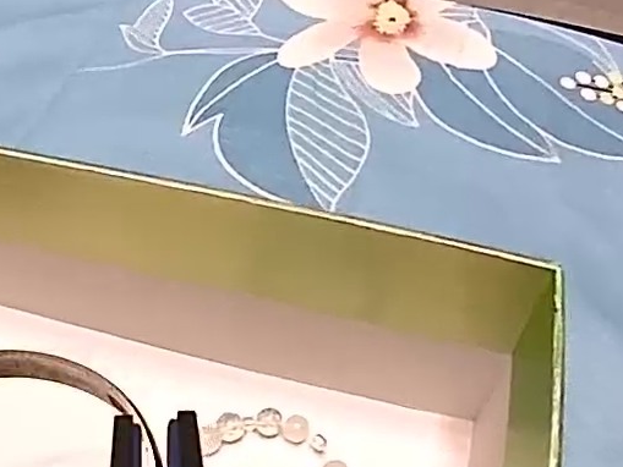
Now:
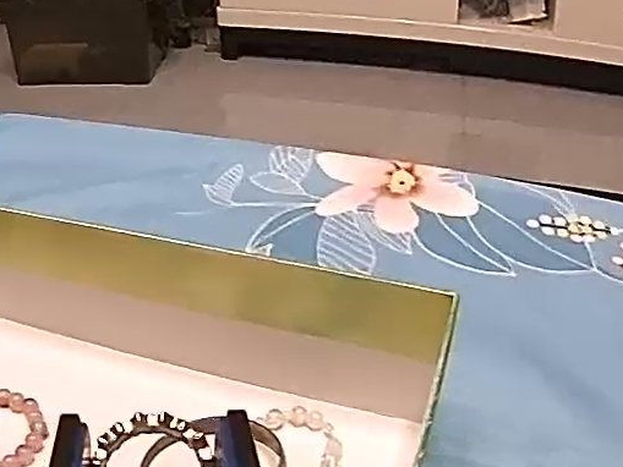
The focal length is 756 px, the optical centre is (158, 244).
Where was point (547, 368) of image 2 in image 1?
[620, 314]
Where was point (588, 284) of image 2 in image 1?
out of view
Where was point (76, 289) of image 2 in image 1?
out of view
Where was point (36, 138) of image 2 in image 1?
out of view
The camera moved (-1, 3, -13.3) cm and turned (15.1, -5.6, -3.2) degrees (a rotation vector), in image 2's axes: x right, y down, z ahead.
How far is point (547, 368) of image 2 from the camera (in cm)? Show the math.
Match in image 1: (620, 314)
Lens distortion: too large to triangulate
Depth ≈ 33.0 cm
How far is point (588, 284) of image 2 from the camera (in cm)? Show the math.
Match in image 1: out of view, so can't triangulate
Depth ≈ 38.1 cm
